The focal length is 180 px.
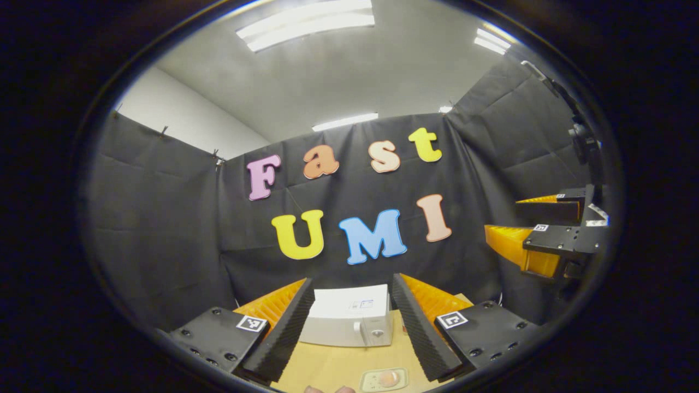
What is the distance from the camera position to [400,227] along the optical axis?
103.8 cm

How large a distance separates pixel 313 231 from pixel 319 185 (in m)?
0.338

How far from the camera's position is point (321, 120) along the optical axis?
3.032 m

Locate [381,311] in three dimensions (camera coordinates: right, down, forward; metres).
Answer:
(0.127, 0.479, 0.531)

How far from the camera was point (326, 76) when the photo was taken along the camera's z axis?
1956 mm

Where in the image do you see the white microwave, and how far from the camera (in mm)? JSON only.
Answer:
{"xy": [338, 322], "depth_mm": 510}

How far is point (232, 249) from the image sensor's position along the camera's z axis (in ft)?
3.433

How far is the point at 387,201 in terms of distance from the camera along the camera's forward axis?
1.078 metres

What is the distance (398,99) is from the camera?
2660 millimetres

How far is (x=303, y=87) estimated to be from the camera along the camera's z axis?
2110 mm

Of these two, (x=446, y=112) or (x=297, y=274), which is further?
(x=446, y=112)

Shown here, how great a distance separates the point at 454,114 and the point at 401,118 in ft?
1.530

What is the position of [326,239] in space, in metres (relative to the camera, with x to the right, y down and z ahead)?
(-0.140, 0.279, 1.062)

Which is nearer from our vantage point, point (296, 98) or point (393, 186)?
point (393, 186)

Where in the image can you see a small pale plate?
(384,379)

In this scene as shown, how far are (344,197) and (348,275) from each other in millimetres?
563

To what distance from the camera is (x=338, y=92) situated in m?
2.365

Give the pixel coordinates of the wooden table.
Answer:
(327, 371)

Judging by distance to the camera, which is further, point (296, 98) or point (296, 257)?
point (296, 98)

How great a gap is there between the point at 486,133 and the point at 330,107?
270.9cm
